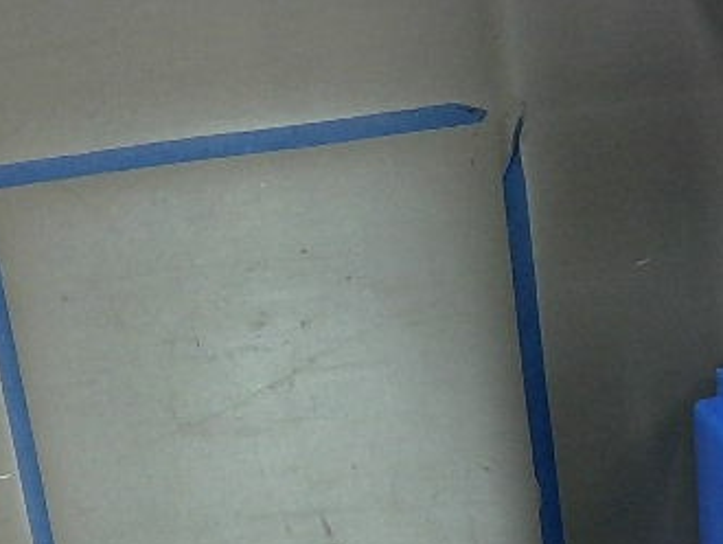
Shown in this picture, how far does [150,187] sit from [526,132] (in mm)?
168

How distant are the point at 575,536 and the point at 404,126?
7.93 inches

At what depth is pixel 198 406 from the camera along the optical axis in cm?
47.0

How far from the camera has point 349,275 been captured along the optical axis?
454mm

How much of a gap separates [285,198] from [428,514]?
15.8cm

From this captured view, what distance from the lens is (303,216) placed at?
453mm

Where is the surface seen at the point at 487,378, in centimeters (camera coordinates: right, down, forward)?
(5.7, 4.8, 45.2)

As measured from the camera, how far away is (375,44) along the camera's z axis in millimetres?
439

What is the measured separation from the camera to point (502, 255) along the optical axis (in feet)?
1.46

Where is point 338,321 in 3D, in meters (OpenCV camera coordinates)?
(-0.010, 0.022, 0.457)

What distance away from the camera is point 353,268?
45.3cm

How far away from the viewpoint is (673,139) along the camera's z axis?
42.9cm

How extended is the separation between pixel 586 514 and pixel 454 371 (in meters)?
0.09

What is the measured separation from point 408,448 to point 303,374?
5.9 centimetres

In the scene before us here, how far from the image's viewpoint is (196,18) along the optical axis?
44.7 centimetres

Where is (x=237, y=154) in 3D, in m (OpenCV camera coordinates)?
(-0.054, -0.051, 0.453)

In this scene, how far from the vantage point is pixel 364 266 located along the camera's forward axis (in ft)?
1.48

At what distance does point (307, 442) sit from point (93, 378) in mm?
103
